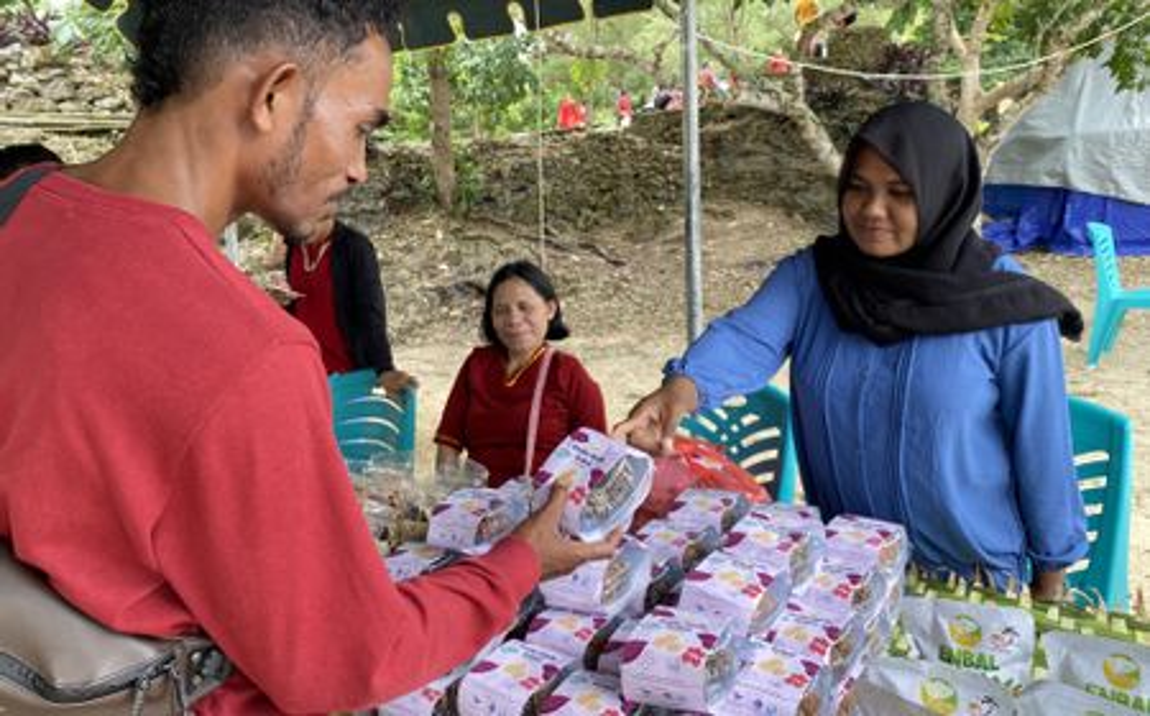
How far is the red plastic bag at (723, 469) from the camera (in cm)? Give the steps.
Edges: (676, 437), (755, 502)
Physical span ≈ 22.8 cm
Span in the image = sqrt((755 - 676)^2 + (502 - 437)^2) = 102 px
Focal length ≈ 1030 px
Distance from the camera = focal length * physical span / span in the image = 1030 * 22.8 / 102 = 230.2 cm
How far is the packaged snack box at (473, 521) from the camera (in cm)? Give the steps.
Edges: (428, 528), (530, 510)
Physical span ≈ 17.1 cm
Span in the image = sqrt((530 - 428)^2 + (528 - 510)^2) = 104 px
Distance from the camera = focal length * physical span / span in the image = 1030 * 17.1 / 104 = 169.4 cm
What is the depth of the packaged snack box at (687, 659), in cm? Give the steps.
Edges: (620, 660), (740, 660)
Physical span ≈ 15.1 cm
Span in the image = 740 - 620 = 120 px
Distance from the camera = focal length * physical span / span in the image = 1030 * 15.1 / 120 = 129.6 cm
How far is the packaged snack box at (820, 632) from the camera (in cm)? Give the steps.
Edges: (780, 612), (861, 651)
Physical span ≈ 12.7 cm
Span in the image = sqrt((861 - 780)^2 + (651 - 612)^2) = 90 px
Distance from the camera = focal length * physical span / span in the image = 1030 * 12.7 / 90 = 145.3 cm
